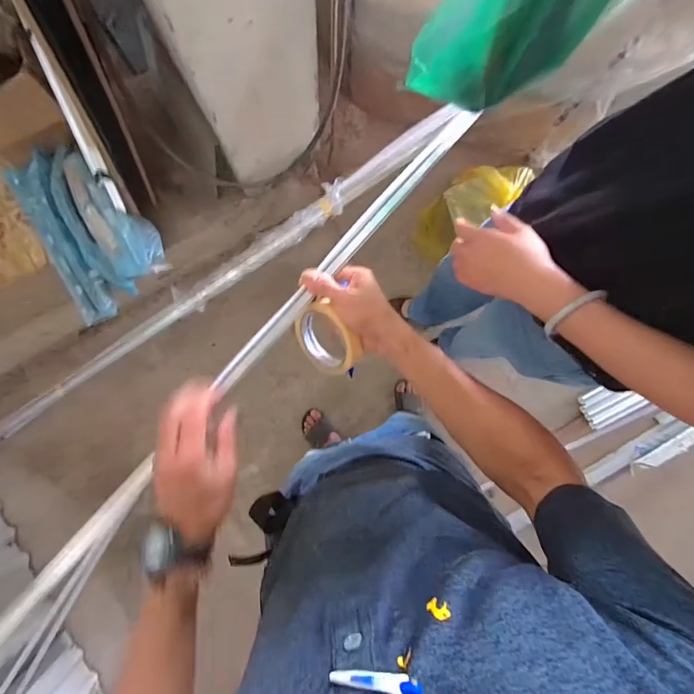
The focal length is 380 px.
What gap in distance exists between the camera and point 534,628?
0.731ft

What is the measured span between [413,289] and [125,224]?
979 millimetres

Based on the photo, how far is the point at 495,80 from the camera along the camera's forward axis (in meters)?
0.382

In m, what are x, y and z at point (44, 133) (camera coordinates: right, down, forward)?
(-0.807, -0.567, 1.028)

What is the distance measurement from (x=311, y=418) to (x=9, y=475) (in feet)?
3.540

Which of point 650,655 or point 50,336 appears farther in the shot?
point 50,336

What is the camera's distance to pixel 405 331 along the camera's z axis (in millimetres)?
432

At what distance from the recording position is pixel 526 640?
8.53 inches

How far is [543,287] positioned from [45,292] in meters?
1.459

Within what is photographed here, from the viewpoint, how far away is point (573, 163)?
0.536 m

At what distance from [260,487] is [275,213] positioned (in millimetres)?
959

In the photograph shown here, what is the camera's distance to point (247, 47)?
2.219 feet

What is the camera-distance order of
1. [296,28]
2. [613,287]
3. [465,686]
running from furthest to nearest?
[296,28], [613,287], [465,686]

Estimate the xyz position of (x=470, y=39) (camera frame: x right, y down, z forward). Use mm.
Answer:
(109, -270, 350)

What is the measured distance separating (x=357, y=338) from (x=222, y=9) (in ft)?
1.863

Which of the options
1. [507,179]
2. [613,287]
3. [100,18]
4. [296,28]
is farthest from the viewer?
[507,179]

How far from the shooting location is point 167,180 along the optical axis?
107.6 centimetres

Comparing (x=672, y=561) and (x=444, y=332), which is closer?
(x=444, y=332)

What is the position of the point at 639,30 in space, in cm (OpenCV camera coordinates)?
(80.1, -86.5, 109.8)

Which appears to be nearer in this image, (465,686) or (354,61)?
(465,686)

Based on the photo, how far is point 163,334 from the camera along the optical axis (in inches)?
54.51

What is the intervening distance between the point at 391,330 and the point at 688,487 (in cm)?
167.0

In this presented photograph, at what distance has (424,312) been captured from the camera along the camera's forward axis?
1.236m
